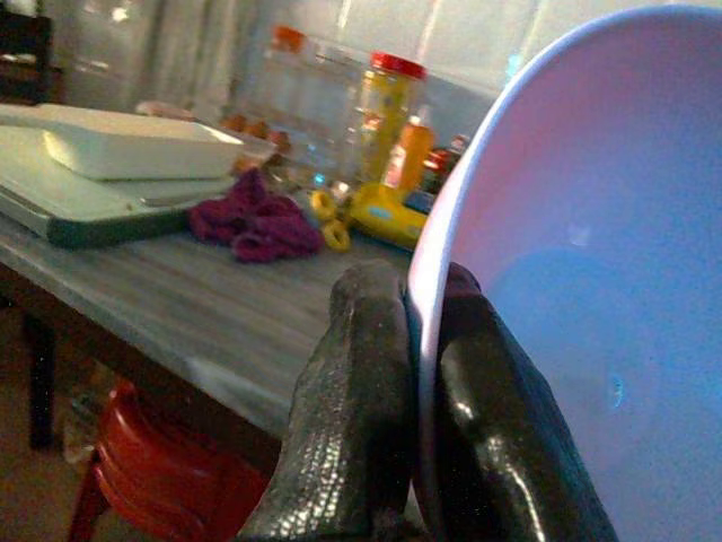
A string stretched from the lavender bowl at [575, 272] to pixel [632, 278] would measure 1.9 centimeters.
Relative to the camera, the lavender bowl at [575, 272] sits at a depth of 13.8 centimeters.
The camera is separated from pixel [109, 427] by 58.3 centimeters.
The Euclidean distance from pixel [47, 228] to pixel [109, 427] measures 34.0 centimeters.
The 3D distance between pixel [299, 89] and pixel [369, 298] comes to 97.6 centimeters.
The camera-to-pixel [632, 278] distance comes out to 14.1 centimeters.
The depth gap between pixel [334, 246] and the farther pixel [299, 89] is 46.0 centimeters.
